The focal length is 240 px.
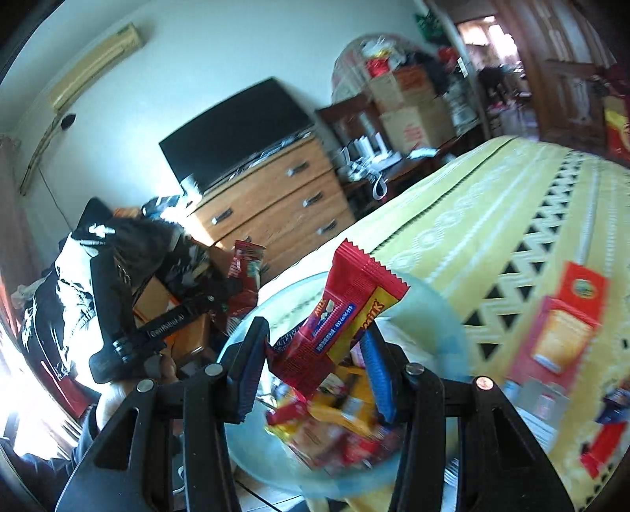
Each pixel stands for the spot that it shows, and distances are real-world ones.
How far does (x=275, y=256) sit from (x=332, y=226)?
0.345m

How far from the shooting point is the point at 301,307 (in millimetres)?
428

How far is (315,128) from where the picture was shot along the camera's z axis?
4.530ft

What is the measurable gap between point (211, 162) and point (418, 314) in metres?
1.250

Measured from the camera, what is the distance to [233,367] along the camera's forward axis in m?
0.081

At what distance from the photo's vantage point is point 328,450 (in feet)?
0.671

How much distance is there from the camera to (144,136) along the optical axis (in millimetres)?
1072

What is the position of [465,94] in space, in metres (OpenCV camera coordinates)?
(1.236, -1.368, 1.317)

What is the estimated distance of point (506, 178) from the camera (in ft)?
1.836

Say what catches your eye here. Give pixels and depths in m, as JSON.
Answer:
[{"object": "bedspread", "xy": [492, 189], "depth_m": 0.556}]

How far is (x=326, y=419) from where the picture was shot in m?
0.232

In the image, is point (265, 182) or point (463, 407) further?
point (265, 182)

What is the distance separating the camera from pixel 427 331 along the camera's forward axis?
0.843ft

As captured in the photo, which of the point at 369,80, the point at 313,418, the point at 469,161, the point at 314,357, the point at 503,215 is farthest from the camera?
the point at 369,80

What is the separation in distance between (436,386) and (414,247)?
523 millimetres

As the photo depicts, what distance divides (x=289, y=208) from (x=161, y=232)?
686 mm

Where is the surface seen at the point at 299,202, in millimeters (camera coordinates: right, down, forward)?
(-70, -301, 1179)

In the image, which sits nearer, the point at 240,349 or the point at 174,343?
the point at 240,349
